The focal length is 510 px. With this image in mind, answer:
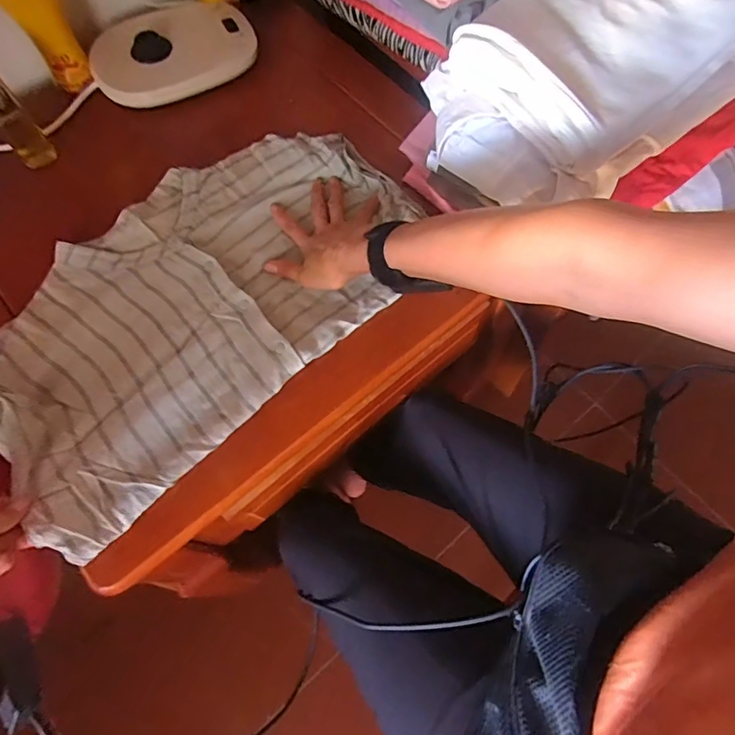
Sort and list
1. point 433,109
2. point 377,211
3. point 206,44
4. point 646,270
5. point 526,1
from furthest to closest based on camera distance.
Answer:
point 206,44, point 377,211, point 433,109, point 526,1, point 646,270

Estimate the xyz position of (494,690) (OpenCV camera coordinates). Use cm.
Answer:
(10.7, 26.9, 42.6)

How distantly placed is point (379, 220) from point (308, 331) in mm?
173

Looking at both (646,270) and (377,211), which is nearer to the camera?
(646,270)

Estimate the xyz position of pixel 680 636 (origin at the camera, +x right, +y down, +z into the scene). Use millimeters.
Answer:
(172, 147, 275)

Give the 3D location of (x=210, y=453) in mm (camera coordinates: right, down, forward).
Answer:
(-154, 85, 513)

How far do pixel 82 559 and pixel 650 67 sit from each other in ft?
2.193

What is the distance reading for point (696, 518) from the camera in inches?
20.83

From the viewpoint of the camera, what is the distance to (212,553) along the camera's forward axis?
2.060 ft

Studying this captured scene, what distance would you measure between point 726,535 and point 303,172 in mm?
631

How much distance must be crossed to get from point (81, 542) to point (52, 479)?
7.1 centimetres

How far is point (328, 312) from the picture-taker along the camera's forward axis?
570mm

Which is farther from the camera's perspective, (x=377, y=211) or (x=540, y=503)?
(x=377, y=211)

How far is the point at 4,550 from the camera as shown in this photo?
0.479 m

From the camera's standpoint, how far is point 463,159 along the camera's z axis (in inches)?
20.83

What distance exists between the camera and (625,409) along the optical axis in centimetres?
108.2

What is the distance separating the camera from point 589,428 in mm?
1105

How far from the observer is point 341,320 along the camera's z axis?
1.843 ft

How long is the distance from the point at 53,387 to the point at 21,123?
1.140 feet

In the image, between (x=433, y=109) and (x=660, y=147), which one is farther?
(x=433, y=109)

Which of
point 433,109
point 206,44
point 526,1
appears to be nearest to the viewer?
point 526,1

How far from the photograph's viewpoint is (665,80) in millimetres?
428

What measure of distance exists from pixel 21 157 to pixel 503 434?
69.4cm
